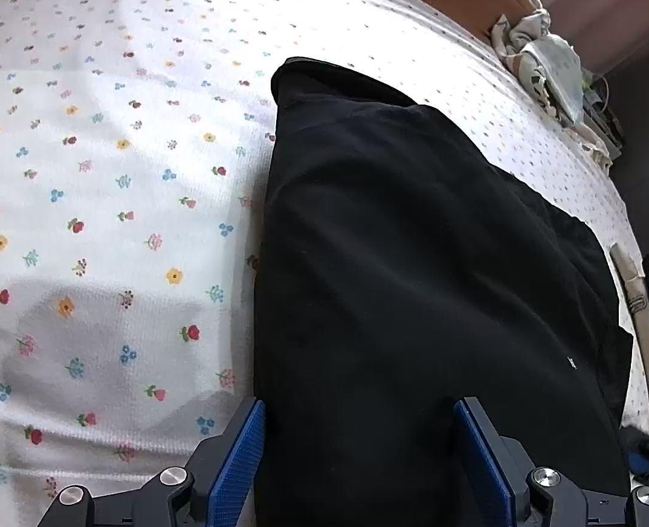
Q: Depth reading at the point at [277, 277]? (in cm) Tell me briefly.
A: 13.8 centimeters.
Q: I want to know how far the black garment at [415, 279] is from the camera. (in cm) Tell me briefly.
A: The depth is 14.2 centimeters.
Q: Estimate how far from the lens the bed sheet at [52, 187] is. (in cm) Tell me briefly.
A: It's 13.3 centimeters away.
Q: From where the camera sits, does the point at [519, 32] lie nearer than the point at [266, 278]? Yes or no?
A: No
